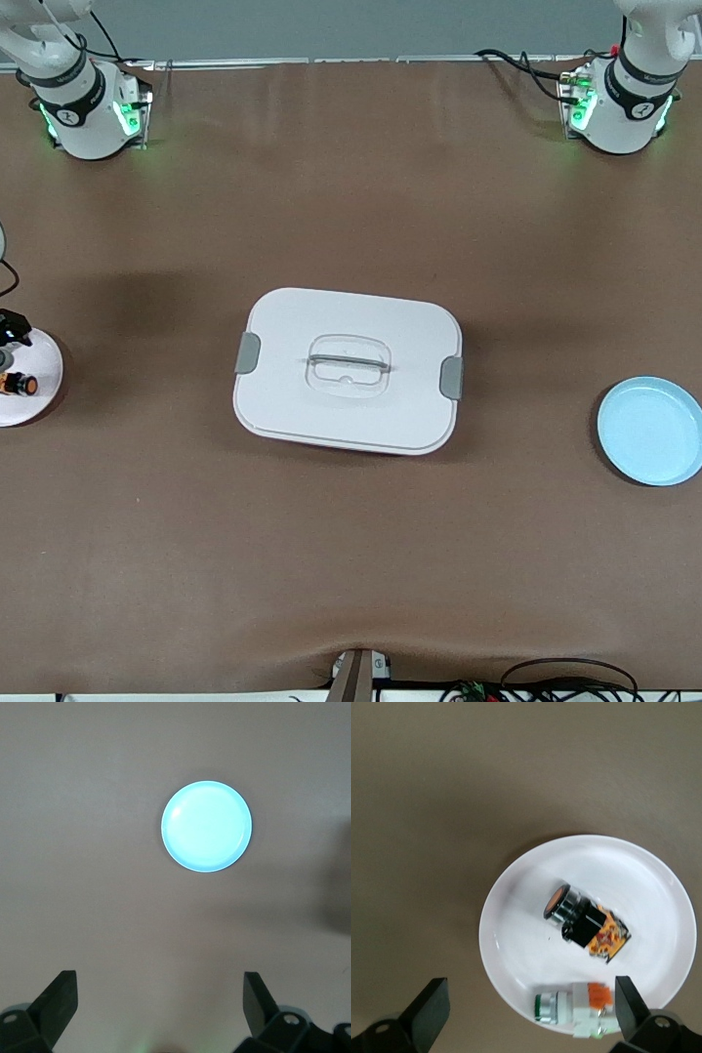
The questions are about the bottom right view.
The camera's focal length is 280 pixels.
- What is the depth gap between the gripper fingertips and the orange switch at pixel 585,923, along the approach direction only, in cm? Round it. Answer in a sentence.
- The along-axis distance from the fingertips to the orange switch at pixel 585,923 works out to 6 cm.
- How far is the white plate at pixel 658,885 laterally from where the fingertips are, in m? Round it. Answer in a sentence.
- The arm's lateral step to align the jaws with the white plate at pixel 658,885 is 0.10 m to the right.
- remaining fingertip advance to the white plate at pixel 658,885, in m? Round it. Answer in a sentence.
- The remaining forward travel before the fingers are even with the white plate at pixel 658,885 is 0.08 m.
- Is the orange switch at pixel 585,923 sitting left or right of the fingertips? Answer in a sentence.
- From the hand's current position, the orange switch at pixel 585,923 is to the right.
